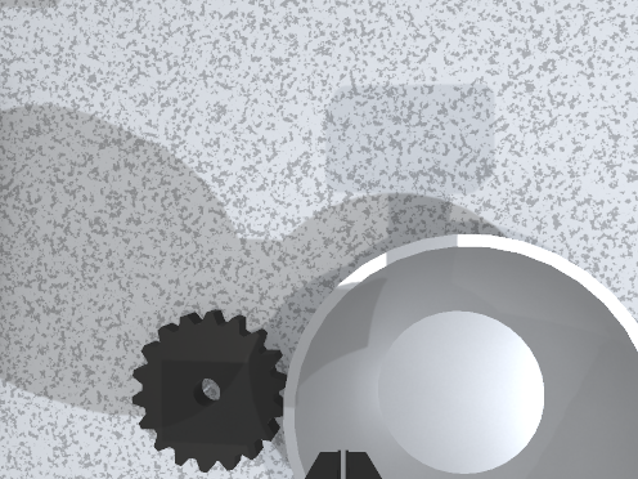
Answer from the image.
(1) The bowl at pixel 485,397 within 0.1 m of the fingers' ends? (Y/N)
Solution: Y
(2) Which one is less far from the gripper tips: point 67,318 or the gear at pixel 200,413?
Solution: gear at pixel 200,413
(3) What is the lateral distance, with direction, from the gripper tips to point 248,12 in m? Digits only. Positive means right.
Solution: -0.03
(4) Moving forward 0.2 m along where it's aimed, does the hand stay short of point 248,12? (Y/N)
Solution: N
